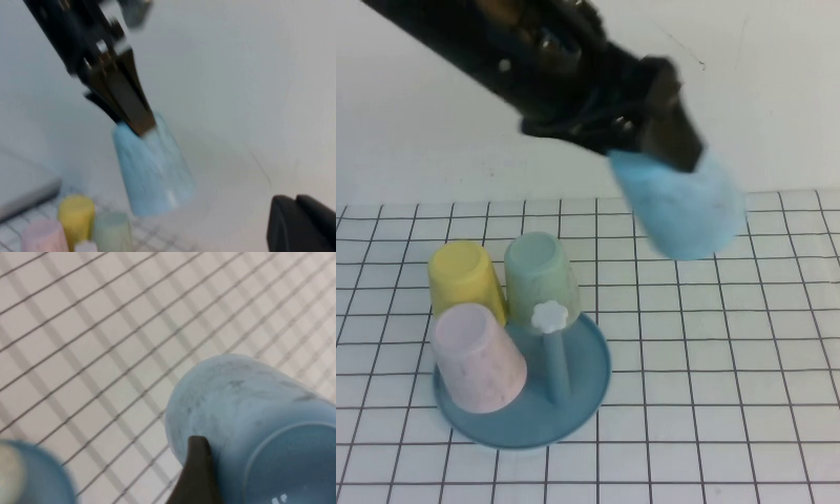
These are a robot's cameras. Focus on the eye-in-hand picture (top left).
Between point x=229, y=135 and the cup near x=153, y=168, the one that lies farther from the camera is point x=229, y=135.
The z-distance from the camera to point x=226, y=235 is 661 mm.
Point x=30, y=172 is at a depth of 846 mm.
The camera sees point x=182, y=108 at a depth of 603 mm.
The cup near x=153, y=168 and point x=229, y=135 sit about 277 mm from each other.
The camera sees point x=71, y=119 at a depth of 782 mm.
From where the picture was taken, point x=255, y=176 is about 592 mm away.
